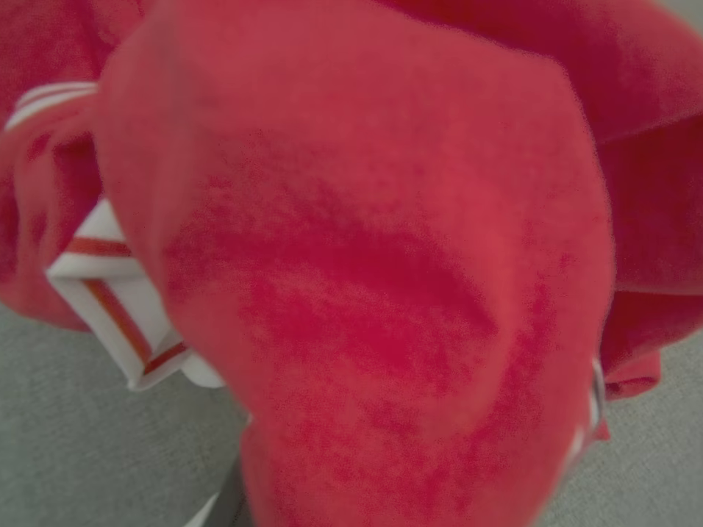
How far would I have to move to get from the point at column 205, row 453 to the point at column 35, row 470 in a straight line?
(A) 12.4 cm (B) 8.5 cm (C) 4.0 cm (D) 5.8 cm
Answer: D
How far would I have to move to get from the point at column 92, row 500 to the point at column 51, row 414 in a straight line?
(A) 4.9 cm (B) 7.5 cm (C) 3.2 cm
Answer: C
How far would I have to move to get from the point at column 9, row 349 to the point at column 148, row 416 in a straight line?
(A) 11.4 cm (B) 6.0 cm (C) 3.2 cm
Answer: B
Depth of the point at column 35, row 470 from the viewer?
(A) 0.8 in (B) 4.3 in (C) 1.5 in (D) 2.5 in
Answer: B
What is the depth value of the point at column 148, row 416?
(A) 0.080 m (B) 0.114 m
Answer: B
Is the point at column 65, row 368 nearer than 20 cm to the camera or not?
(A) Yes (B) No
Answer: A
